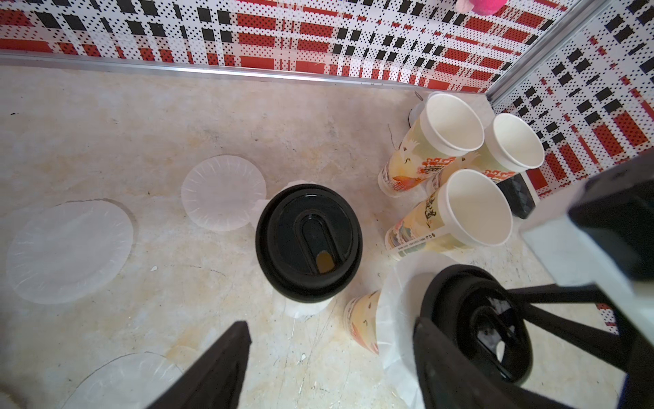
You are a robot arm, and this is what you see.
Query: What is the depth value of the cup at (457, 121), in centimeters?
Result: roughly 32.8 cm
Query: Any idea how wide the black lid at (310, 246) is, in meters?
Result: roughly 0.082 m
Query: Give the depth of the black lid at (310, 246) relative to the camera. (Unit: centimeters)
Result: roughly 17.4 cm
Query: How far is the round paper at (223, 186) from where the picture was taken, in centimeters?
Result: roughly 35.5 cm
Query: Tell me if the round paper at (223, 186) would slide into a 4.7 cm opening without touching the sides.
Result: no
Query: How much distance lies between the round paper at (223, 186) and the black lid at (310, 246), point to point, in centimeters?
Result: roughly 24.1 cm
